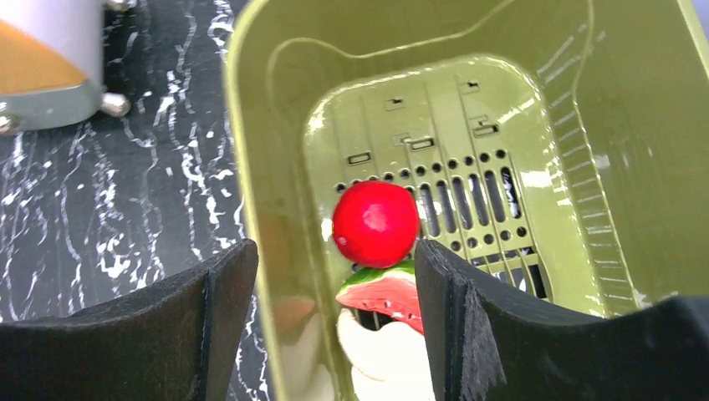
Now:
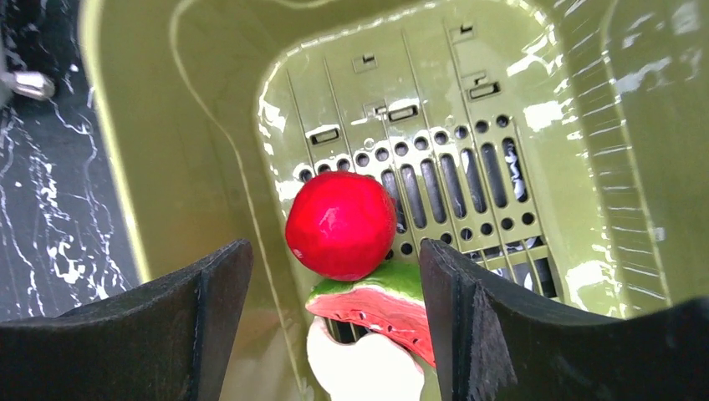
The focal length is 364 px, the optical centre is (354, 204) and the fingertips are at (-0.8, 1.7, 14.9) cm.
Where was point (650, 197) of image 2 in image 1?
[616, 220]
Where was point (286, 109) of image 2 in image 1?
[328, 135]
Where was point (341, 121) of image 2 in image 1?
[373, 147]
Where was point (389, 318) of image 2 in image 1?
[410, 305]
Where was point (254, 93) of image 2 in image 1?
[303, 122]
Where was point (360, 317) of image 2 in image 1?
[385, 306]
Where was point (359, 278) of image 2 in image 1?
[389, 266]
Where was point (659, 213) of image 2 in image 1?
[624, 233]
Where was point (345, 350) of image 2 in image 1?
[371, 334]
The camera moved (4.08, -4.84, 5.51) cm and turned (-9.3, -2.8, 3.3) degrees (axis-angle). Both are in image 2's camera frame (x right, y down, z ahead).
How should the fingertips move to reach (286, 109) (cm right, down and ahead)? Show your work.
Same point in image 1: (328, 135)
Lens distortion: small
Without the rotation = (328, 135) rotated by (9.3, 2.8, -3.3) degrees = (339, 73)
Shift in x = 339 - 286 = 53 px
Pixels from centre = 339 - 354 = -15 px
Depth = (focal length × move right - pixels from centre × move ahead) / shift = (364 × 4.08 - (-15) × 5.51) / 53 = (1485.12 - (-82.65)) / 53 = 1567.77 / 53 = 29.6 cm
Right of the camera = (x - centre x) × depth / focal length = (286 - 354) × 29.6 / 364 = -5.5 cm
Down from the camera = (y - centre y) × depth / focal length = (109 - 204) × 29.6 / 364 = -7.7 cm
From the fingertips = (right, down, depth) - fingertips = (-5.5, -7.7, 29.6) - (-0.8, 1.7, 14.9) = (-4.7, -9.4, 14.7) cm
Is that point where the fingertips would close? no
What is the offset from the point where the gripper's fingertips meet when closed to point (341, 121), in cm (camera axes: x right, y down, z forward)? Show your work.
Same point in image 1: (373, 147)
Lens distortion: small
Without the rotation = (373, 147) rotated by (9.3, 2.8, -3.3) degrees = (387, 82)
Shift in x = 387 - 341 = 46 px
Pixels from centre = 387 - 354 = 33 px
Depth = (focal length × move right - pixels from centre × move ahead) / shift = (364 × 4.08 - 33 × 5.51) / 46 = (1485.12 - 181.83) / 46 = 1303.29 / 46 = 28.3 cm
Right of the camera = (x - centre x) × depth / focal length = (341 - 354) × 28.3 / 364 = -1.0 cm
Down from the camera = (y - centre y) × depth / focal length = (121 - 204) × 28.3 / 364 = -6.5 cm
From the fingertips = (right, down, depth) - fingertips = (-1.0, -6.5, 28.3) - (-0.8, 1.7, 14.9) = (-0.2, -8.2, 13.4) cm
Is that point where the fingertips would close? no
